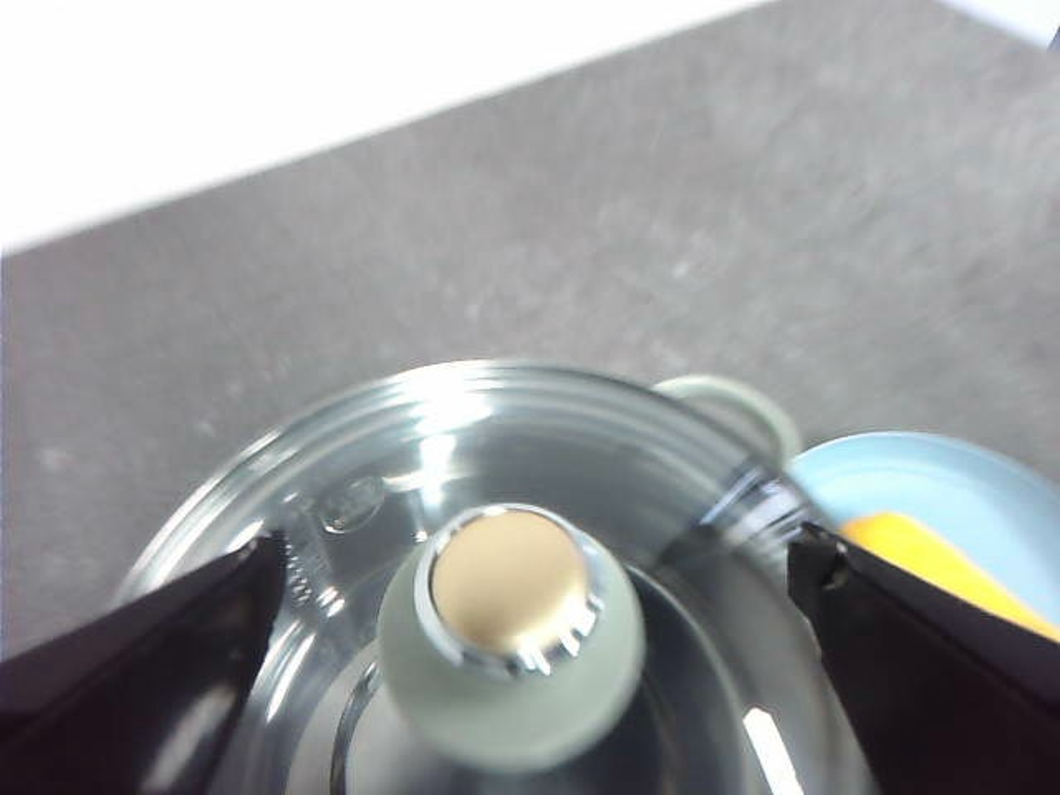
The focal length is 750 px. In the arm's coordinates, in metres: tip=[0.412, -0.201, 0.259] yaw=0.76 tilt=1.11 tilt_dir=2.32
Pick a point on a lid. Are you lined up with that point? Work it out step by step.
Lid: at (638, 501)
Going straight down, the gripper lands at: (541, 719)
Offset right in the image ≈ 0.039 m
Offset up in the image ≈ 0.102 m
Image right, in the arm's axes = (cos(yaw), sin(yaw)) = (cos(0.76), sin(0.76)) = (0.725, 0.689)
Image up, in the arm's axes = (-sin(yaw), cos(yaw)) = (-0.689, 0.725)
Move = offset right * image right + offset up * image up = 0.039 * (0.725, 0.689) + 0.102 * (-0.689, 0.725) = (-0.042, 0.101) m
Target = tip + move = (0.412, -0.201) + (-0.042, 0.101) = (0.370, -0.100) m
Length of the move = sqrt((-0.042)^2 + 0.101^2) = 0.109 m
Lined up (within 0.02 m)? 0.109 >= 0.02, so no
